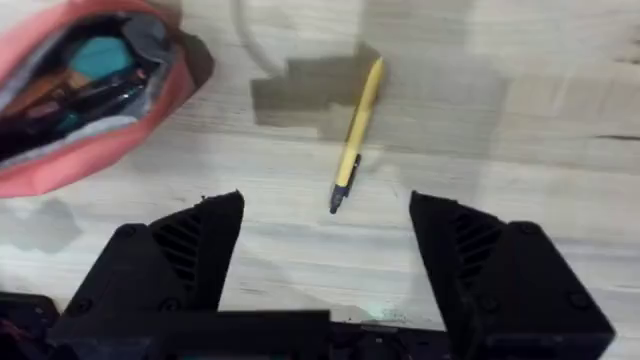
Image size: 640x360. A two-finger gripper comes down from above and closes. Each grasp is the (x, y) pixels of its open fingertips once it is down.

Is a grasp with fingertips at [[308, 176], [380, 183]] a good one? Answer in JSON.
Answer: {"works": true}

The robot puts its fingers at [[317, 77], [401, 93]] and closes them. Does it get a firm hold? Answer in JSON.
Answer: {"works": false, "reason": "off_balance"}

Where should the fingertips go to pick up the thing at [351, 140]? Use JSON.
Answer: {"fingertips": [[333, 139], [376, 148]]}

